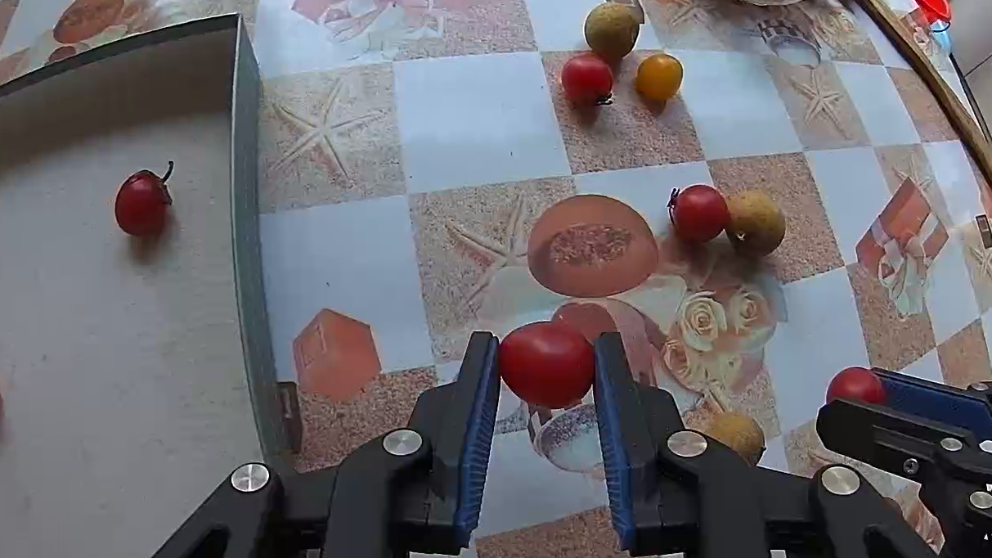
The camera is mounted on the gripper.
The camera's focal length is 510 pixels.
Question: Is the breadth of the small red tomato at pixel (697, 209) smaller than 11mm? Answer in JSON.
Answer: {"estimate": false}

Question: Which of the small red tomato at pixel (697, 209) and the red cherry tomato at pixel (548, 361) is at the greater distance from the camera? Answer in JSON.
Answer: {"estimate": "small red tomato"}

Question: Find the distance between the red cherry tomato at pixel (548, 361) and the small red tomato at pixel (697, 209). Give it in mm. Answer in JSON.
Answer: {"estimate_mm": 106}

